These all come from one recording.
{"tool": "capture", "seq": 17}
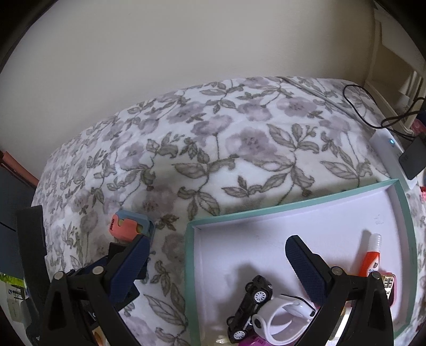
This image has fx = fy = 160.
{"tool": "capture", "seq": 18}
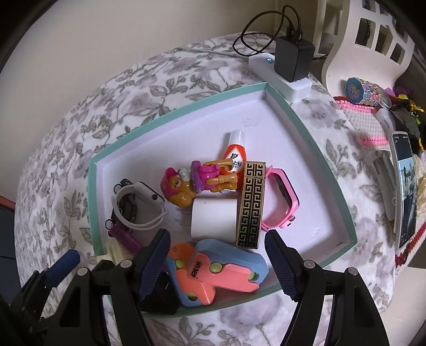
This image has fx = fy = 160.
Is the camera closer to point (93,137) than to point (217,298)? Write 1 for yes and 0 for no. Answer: 0
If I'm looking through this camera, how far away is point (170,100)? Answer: 24.5 centimeters
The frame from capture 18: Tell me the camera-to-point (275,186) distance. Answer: 17.5 centimeters
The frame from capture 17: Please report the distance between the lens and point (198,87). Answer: 33.2 centimeters
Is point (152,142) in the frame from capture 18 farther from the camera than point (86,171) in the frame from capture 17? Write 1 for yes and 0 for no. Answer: 0
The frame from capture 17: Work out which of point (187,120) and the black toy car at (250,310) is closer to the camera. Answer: The black toy car at (250,310)
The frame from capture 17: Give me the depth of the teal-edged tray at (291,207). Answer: 15.4 centimeters
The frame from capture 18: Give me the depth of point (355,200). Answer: 15.6 centimeters
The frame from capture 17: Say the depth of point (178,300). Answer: 15.7 centimeters
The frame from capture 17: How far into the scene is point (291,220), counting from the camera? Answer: 16.8 centimeters
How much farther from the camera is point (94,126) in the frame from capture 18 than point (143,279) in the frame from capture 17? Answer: 9.6 centimeters
